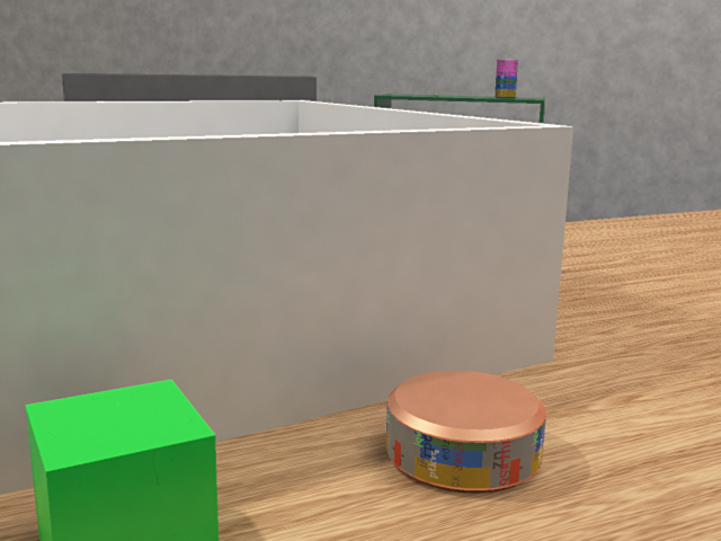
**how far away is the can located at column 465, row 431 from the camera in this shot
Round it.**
38 centimeters

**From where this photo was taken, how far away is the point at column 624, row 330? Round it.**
64 centimeters

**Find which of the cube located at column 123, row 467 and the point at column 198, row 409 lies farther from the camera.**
the point at column 198, row 409

